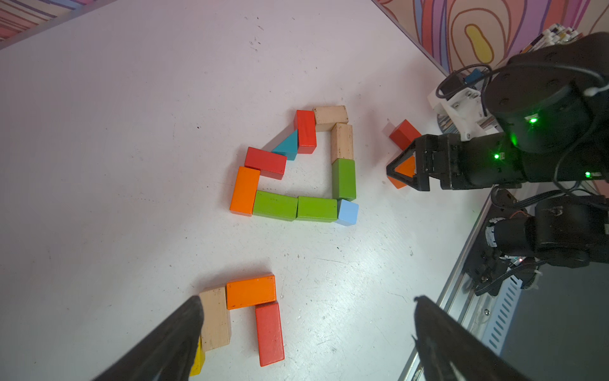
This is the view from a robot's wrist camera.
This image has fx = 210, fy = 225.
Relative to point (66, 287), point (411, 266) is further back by 11 centimeters.
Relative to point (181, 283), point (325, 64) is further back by 14 centimeters.
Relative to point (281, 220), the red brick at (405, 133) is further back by 6 centimeters.
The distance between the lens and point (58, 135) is 28 centimeters.
